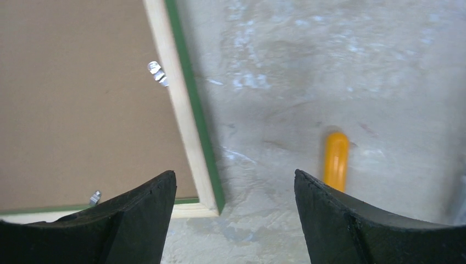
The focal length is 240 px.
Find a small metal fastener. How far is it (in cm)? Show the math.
Location: (154, 67)
Endpoints: (151, 62), (166, 86)
Size in the image = √((166 - 151)² + (86 - 62)²) = 28 px
Physical size ≈ 2.2 cm
Depth = focal length × physical size / size in the image = 240 × 2.2 / 28 = 18.9 cm
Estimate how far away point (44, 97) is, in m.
0.225
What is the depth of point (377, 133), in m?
0.177
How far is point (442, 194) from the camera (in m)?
0.178
